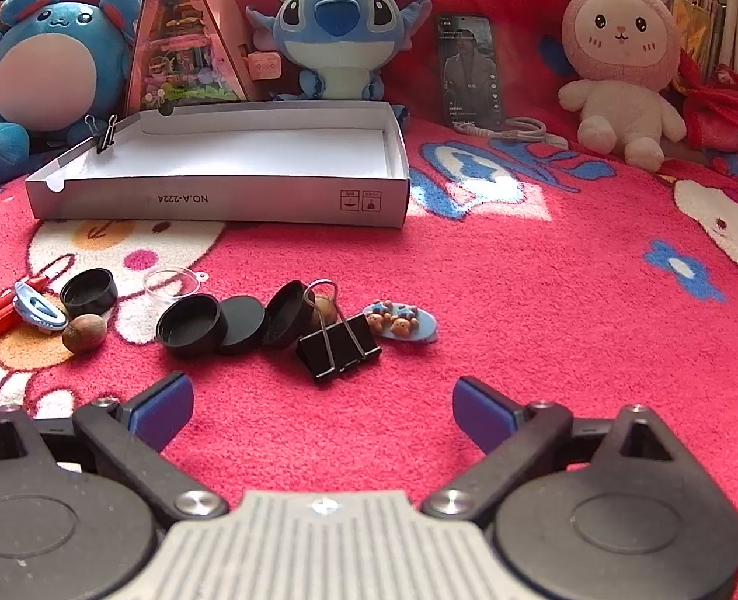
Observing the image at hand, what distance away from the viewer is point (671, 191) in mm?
369

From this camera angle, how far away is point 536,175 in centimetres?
37.5

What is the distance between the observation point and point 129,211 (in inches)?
10.83

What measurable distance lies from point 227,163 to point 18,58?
0.33 metres

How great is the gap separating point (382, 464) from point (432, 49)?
51.7cm

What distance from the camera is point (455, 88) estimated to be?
49.4 centimetres

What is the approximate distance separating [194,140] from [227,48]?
11.2 cm

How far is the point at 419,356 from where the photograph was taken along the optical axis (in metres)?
0.20

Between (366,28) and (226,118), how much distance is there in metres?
0.19

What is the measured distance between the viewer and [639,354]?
199 millimetres

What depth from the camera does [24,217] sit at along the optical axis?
0.925 feet

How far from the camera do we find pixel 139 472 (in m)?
0.06

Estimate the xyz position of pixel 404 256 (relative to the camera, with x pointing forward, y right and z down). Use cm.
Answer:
(26.4, 2.2, -2.6)

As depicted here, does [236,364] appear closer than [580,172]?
Yes

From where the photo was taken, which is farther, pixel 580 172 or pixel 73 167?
pixel 580 172

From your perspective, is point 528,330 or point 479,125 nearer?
point 528,330

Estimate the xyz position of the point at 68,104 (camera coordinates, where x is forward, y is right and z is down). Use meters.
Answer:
(0.391, -0.356, -0.231)

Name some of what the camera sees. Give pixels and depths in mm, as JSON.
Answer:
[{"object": "small blue charm", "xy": [400, 323], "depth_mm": 199}, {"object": "black binder clip", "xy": [338, 348], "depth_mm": 190}, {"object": "phone", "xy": [468, 70], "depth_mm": 489}]
